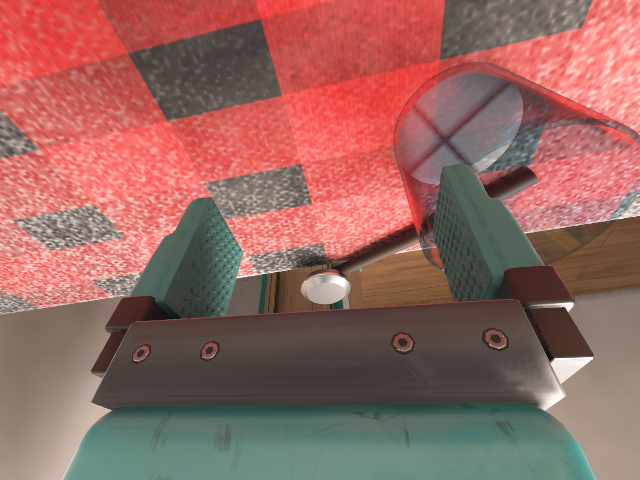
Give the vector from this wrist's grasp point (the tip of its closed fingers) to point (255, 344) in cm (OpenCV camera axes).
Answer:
(-1.8, 3.5, -6.5)

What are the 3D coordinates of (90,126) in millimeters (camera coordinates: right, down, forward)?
(-145, -72, 183)

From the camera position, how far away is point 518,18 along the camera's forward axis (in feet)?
0.496

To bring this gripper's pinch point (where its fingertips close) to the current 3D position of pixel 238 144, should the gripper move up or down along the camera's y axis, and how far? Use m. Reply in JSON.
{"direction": "up", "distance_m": 0.054}

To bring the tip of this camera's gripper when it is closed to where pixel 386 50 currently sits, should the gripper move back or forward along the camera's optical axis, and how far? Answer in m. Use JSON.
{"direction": "forward", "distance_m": 0.028}

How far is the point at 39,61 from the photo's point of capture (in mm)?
156

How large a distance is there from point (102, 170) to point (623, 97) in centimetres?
34.9

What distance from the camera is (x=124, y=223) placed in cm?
24.2

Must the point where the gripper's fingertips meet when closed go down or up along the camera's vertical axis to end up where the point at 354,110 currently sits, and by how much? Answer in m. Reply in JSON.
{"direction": "up", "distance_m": 0.071}

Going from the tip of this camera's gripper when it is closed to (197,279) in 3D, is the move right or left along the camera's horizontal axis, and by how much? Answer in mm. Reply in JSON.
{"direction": "left", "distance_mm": 49}

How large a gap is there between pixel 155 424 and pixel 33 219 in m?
0.272

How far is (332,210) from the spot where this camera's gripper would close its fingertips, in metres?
0.111

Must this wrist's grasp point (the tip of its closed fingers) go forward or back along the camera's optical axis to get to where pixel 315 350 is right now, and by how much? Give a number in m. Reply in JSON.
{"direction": "back", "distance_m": 0.069}

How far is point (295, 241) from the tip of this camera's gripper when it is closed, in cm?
13.8

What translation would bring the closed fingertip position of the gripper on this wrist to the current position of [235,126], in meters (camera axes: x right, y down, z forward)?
(-0.058, -0.062, 0.056)

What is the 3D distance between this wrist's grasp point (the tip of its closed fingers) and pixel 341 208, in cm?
11.1

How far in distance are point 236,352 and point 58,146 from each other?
0.713ft

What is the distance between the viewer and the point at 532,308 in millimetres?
67

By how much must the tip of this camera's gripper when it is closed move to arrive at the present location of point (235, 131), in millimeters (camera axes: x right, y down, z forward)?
(-58, -60, 58)

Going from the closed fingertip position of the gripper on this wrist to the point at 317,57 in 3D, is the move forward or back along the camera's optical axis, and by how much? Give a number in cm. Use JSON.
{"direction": "forward", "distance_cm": 2.9}
